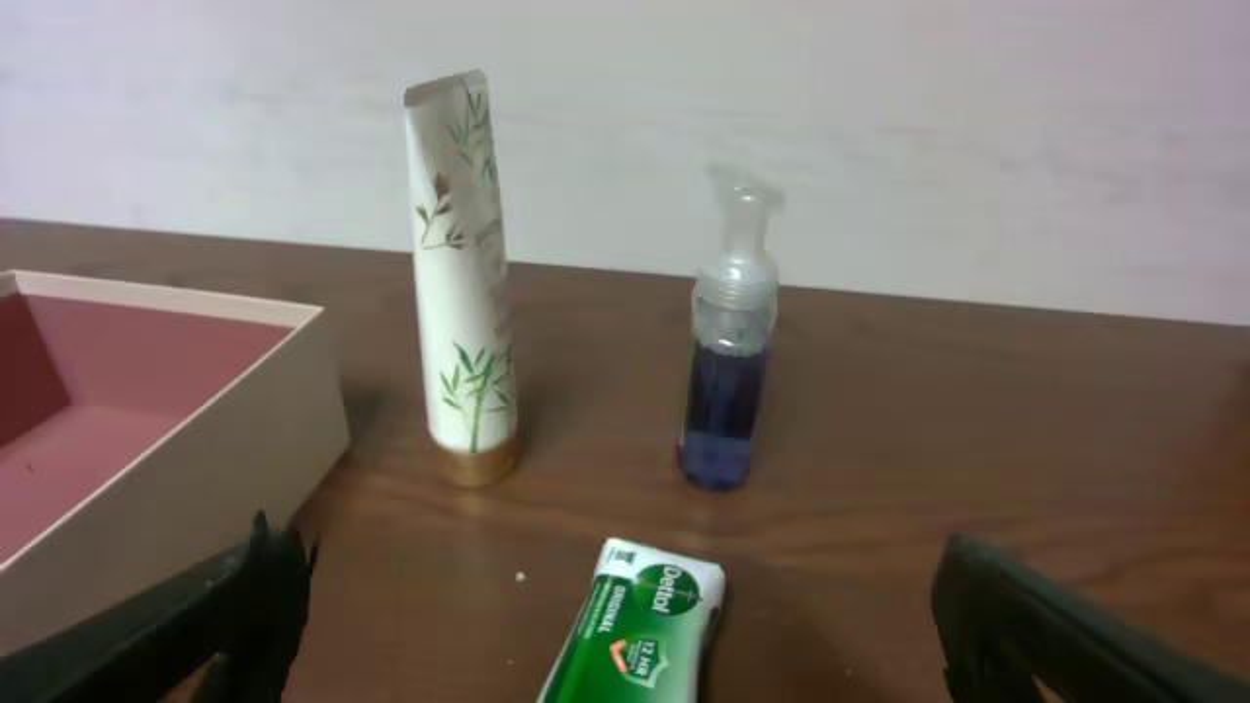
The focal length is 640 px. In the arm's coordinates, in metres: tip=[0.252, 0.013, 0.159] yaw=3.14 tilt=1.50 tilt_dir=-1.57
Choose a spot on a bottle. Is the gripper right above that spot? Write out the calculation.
Bottle: at (735, 286)
Going straight down, the gripper lands: below the image
Error right in the image ≈ 0.056 m
Error up in the image ≈ 0.225 m
Image right, in the arm's axes = (cos(yaw), sin(yaw)) = (cos(3.14), sin(3.14)) = (-1.000, 0.002)
Image up, in the arm's axes = (-sin(yaw), cos(yaw)) = (-0.002, -1.000)
Move = error right × image right + error up × image up = 0.056 × (-1.000, 0.002) + 0.225 × (-0.002, -1.000) = (-0.056, -0.225) m
Goal = tip + move = (0.252, 0.013) + (-0.056, -0.225) = (0.196, -0.212) m
Length of the move = √((-0.056)² + (-0.225)²) = 0.232 m
Lined up (within 0.02 m)? 0.232 ≥ 0.02, so no
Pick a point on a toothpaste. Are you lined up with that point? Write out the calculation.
Toothpaste: at (645, 625)
Going straight down, the gripper lands: below the image
Error right in the image ≈ 0.010 m
Error up in the image ≈ 0.099 m
Image right, in the arm's axes = (cos(yaw), sin(yaw)) = (cos(3.14), sin(3.14)) = (-1.000, 0.002)
Image up, in the arm's axes = (-sin(yaw), cos(yaw)) = (-0.002, -1.000)
Move = error right × image right + error up × image up = 0.010 × (-1.000, 0.002) + 0.099 × (-0.002, -1.000) = (-0.010, -0.099) m
Goal = tip + move = (0.252, 0.013) + (-0.010, -0.099) = (0.242, -0.086) m
Length of the move = √((-0.010)² + (-0.099)²) = 0.100 m
Lined up (within 0.02 m)? 0.100 ≥ 0.02, so no
